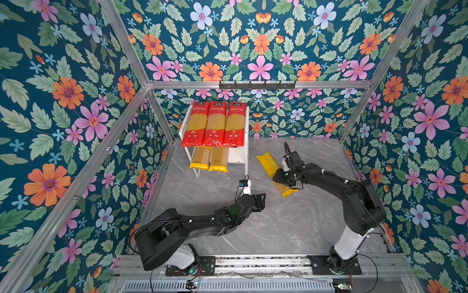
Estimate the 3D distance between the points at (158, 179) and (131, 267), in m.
0.466
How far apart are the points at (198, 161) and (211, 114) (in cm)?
23.9
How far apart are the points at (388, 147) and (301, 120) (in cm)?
48.3
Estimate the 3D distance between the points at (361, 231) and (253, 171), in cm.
65.3
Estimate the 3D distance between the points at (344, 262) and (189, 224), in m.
0.558
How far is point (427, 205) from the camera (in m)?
0.687
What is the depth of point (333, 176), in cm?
59.4
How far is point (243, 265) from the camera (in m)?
0.770
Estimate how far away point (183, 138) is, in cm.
75.5
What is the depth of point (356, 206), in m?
0.484
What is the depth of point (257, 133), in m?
1.242
